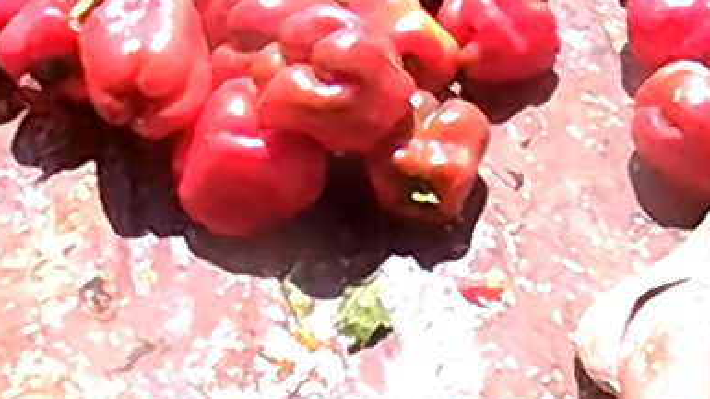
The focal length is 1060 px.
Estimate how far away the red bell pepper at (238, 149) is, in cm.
81.6
